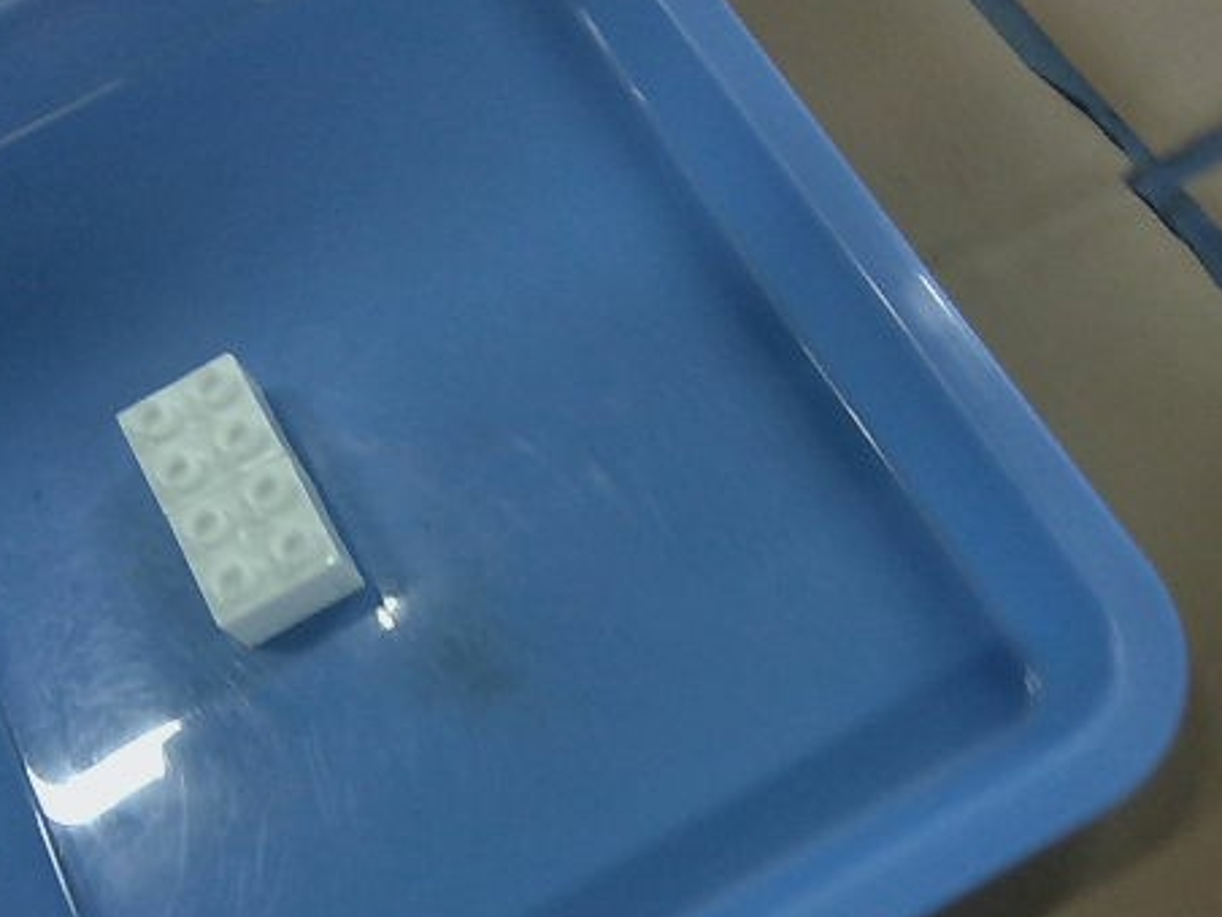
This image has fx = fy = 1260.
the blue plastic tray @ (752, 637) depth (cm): 29.3
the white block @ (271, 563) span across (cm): 3.3
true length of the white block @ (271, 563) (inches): 2.6
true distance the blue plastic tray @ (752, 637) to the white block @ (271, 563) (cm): 11.3
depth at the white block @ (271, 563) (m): 0.293
